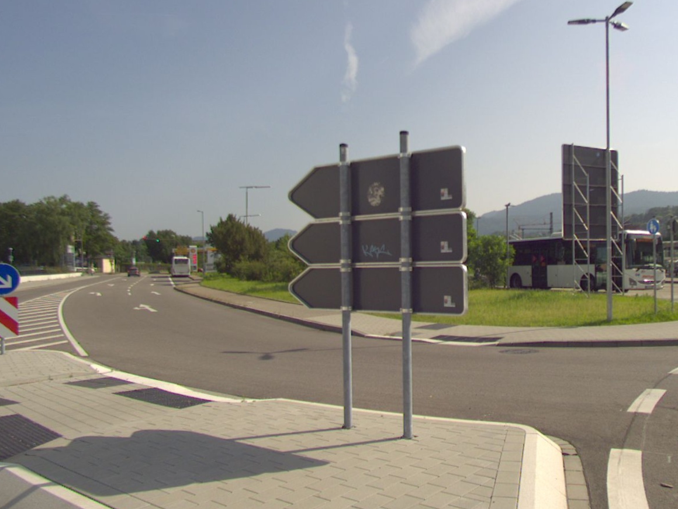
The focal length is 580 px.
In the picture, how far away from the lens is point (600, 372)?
355 inches

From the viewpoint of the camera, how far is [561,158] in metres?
21.6

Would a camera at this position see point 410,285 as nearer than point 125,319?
Yes

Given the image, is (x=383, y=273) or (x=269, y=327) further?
(x=269, y=327)

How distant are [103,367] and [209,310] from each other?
672 inches

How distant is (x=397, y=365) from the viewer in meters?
10.9

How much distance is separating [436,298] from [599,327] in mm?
11562

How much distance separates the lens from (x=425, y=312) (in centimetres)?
484

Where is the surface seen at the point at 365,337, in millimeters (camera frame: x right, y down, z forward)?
(721, 2153, 15653)

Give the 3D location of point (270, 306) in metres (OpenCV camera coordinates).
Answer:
(-3.16, 2.37, 28.19)

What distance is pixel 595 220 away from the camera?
22.3 meters

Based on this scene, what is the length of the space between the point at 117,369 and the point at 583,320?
12003mm

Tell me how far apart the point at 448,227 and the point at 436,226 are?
5.3 inches

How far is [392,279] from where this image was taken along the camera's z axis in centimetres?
505

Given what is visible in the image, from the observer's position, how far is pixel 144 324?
21.9m

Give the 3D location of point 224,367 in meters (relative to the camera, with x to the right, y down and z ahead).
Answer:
(-2.08, 2.03, 11.08)

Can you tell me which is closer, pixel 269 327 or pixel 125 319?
pixel 269 327

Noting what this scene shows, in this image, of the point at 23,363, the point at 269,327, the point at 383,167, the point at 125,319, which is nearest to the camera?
the point at 383,167

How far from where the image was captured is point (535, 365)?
32.6ft

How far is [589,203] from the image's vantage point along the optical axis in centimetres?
2136

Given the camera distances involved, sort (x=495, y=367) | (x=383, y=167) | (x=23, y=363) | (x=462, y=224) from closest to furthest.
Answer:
(x=462, y=224)
(x=383, y=167)
(x=495, y=367)
(x=23, y=363)

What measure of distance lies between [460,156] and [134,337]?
14773 millimetres

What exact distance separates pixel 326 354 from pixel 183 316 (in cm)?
1395
